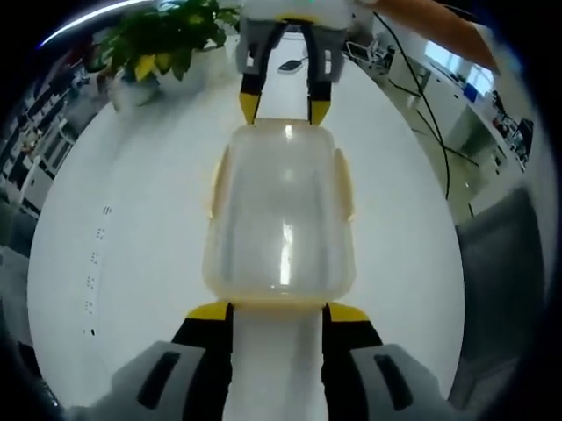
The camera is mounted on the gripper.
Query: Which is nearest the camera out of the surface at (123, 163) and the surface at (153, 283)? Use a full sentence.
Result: Between the surface at (123, 163) and the surface at (153, 283), the lens is nearest to the surface at (153, 283).
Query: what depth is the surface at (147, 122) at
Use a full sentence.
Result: The surface at (147, 122) has a depth from the camera of 32.7 cm.
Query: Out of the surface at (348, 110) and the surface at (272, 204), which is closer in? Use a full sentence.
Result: Of the surface at (348, 110) and the surface at (272, 204), the lower depth value goes to the surface at (272, 204).
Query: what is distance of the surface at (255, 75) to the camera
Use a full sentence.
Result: From the viewpoint of this photo, the surface at (255, 75) is 13.8 cm away.
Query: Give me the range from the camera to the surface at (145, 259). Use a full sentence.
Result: In camera coordinates, the surface at (145, 259) has a depth of 19.0 cm.
